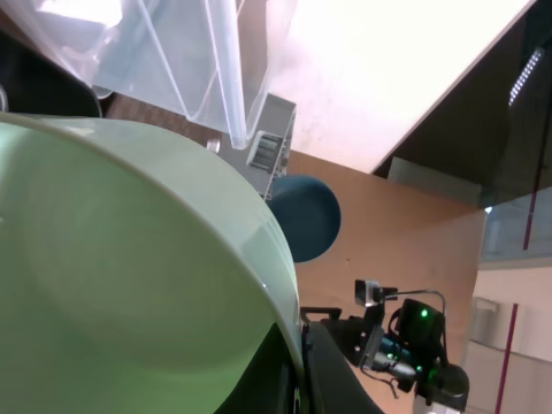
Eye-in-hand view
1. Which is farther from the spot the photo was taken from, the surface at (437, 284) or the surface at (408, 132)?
The surface at (437, 284).
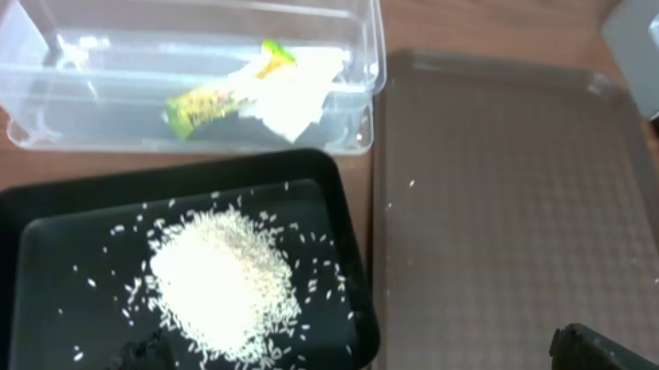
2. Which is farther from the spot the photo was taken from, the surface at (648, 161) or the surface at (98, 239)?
The surface at (648, 161).
